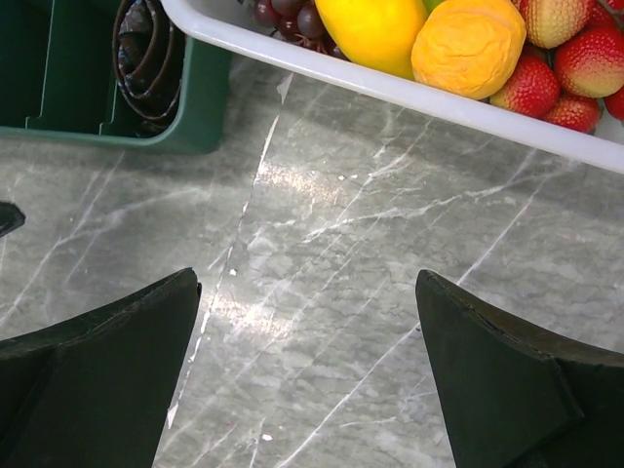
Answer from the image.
How far forward until the jaws are level with the tray at <221, 23>? Reply in plain English. Answer: Along the tool axis, the tray at <221, 23> sits beyond the tool tip by 15.2 cm.
Should you shift left or right to be lined up with the tray at <221, 23>? Reply in plain English. Answer: To bring the tool in line with the tray at <221, 23>, nudge it left.
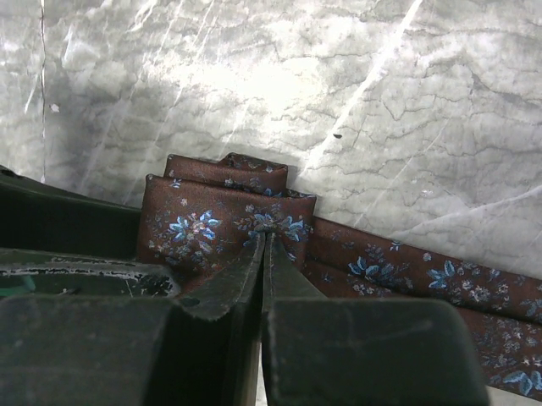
Should you shift left or right to be lined up with the fabric at <204, 209>? Reply in plain English. Answer: To bring the tool in line with the fabric at <204, 209>, nudge it left.
